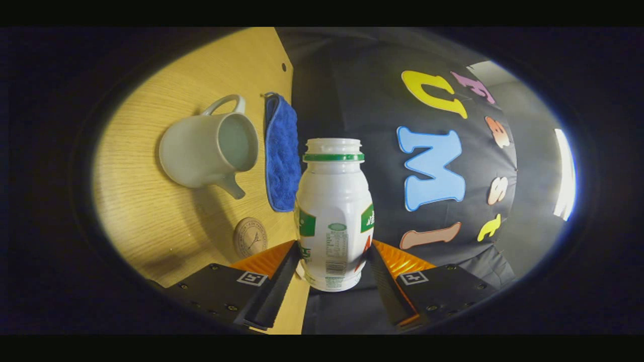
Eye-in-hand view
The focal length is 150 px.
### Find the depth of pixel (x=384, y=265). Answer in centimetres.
9.0

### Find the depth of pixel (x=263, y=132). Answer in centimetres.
24.7

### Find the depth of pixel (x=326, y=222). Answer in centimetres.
9.6

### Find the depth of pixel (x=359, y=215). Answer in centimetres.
9.7

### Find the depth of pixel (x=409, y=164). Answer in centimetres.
46.2

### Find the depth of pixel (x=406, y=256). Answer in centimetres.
9.6

